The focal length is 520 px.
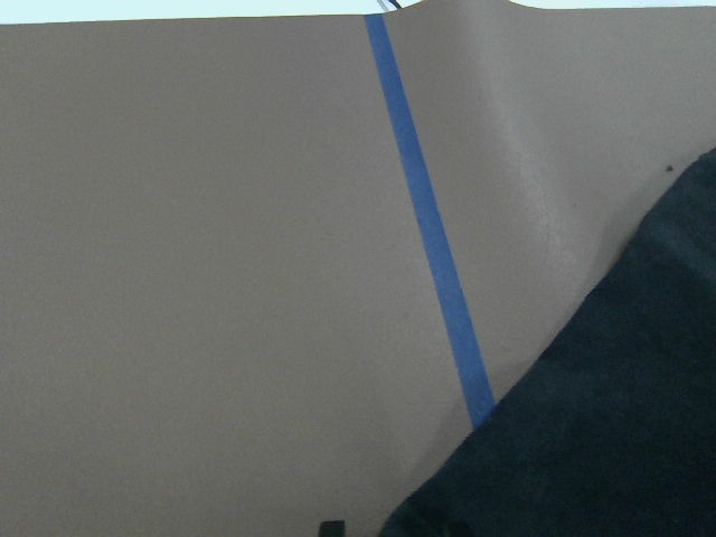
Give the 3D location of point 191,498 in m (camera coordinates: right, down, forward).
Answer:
(-0.051, 0.070, 0.160)

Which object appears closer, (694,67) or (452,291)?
(452,291)

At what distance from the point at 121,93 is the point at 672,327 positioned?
0.25 metres

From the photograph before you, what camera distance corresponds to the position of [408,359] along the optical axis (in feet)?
0.61

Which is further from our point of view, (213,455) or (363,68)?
(363,68)

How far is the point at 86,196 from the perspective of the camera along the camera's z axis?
0.21 metres

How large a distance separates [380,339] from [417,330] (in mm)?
14

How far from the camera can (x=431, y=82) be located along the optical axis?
0.26m

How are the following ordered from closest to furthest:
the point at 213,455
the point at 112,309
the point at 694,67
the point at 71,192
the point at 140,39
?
the point at 213,455 < the point at 112,309 < the point at 71,192 < the point at 140,39 < the point at 694,67

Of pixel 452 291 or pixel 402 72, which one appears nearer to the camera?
pixel 452 291

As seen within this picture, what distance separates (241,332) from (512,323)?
0.332 feet

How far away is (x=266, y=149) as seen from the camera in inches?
8.96

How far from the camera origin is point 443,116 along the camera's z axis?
0.24 meters

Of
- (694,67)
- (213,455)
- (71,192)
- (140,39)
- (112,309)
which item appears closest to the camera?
(213,455)

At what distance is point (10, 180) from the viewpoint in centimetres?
20.9

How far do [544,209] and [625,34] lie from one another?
5.55 inches

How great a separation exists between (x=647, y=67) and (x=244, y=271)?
238 millimetres

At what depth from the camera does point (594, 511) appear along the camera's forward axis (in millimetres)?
165

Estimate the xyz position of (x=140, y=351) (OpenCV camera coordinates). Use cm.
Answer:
(-7.6, 2.8, 18.0)

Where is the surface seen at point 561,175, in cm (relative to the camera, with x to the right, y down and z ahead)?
(9.1, -4.4, 23.4)

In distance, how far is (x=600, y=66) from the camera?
273mm

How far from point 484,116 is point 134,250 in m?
0.17

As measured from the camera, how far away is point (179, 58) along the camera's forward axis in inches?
9.84
